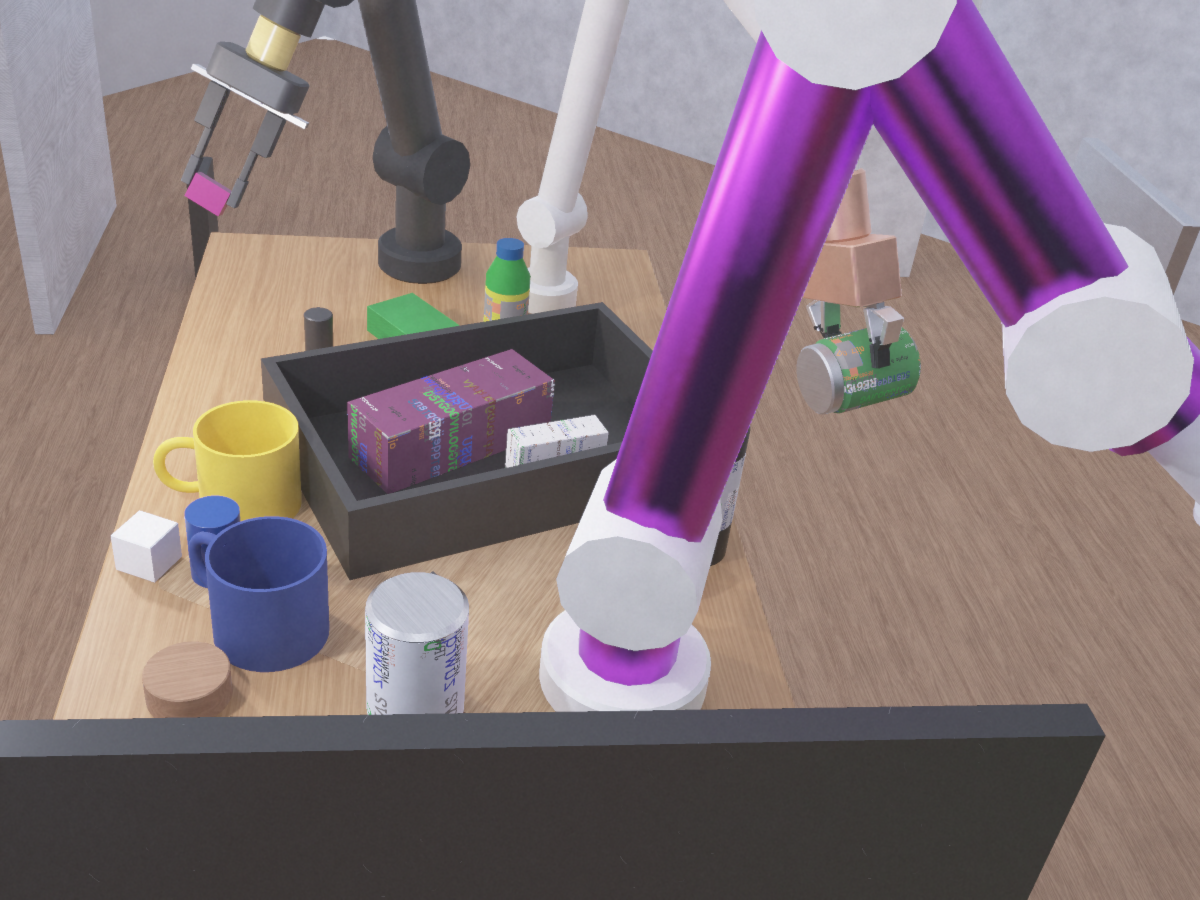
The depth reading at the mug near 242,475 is 107.3cm.
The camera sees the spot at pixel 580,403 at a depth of 133.6cm.
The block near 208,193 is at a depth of 126.0cm.
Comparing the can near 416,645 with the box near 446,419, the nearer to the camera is the can.
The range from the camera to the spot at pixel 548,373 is 138.0cm.
